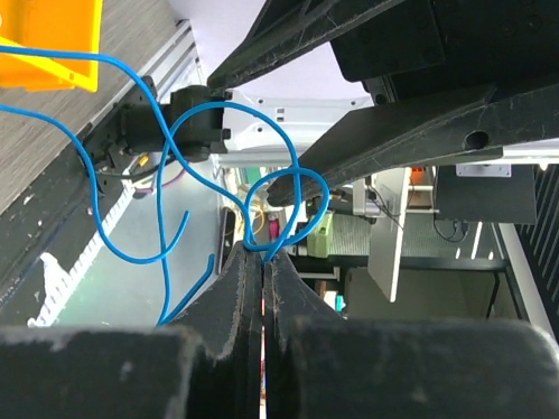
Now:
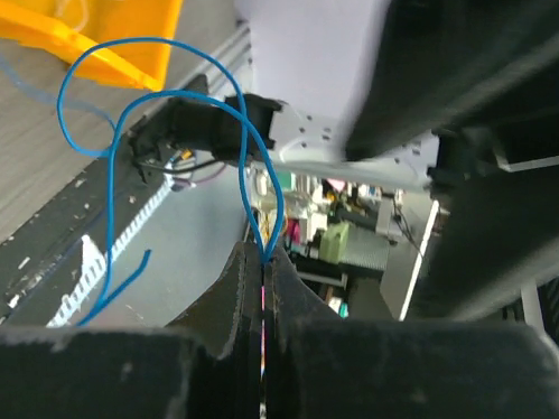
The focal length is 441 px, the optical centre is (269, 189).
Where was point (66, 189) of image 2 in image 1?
[13, 208]
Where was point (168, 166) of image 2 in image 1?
[125, 173]
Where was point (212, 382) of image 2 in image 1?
on the gripper
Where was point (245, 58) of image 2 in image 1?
[192, 57]
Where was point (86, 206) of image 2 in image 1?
[39, 223]
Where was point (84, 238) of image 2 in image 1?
[43, 256]
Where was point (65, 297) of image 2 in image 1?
[31, 321]
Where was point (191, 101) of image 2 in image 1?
[137, 103]
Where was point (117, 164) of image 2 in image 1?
[67, 175]
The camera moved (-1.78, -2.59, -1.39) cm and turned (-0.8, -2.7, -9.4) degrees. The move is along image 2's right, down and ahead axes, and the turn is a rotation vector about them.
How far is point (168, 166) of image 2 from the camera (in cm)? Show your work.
Match in image 1: (125, 173)
Lens distortion: small
Corrected for the turn = (125, 173) rotated by (0.8, 2.7, 9.4) degrees = (152, 146)
Disparity in y = 146 − 166 = -20 px
Pixels from centre = 146 − 189 = -43 px
Depth = (focal length × move down − pixels from centre × move ahead) / disparity = (441 × (-2.59) − (-43) × (-1.39)) / (-20) = (-1142.19 − 59.77) / (-20) = -1201.96 / (-20) = 60.1 cm
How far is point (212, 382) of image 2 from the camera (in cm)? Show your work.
Match in image 1: it moves with the camera, so can't triangulate
Estimated depth ≈ 4.6 cm
